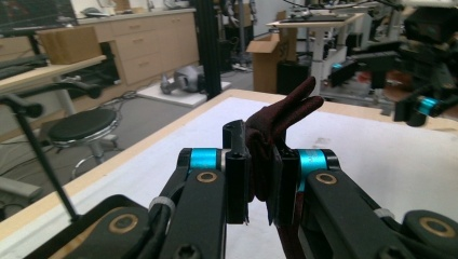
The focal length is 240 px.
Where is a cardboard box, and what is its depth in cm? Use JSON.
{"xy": [70, 43], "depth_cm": 130.4}
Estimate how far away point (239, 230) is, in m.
0.29
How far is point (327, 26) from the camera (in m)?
1.71
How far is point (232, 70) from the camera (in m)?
3.41
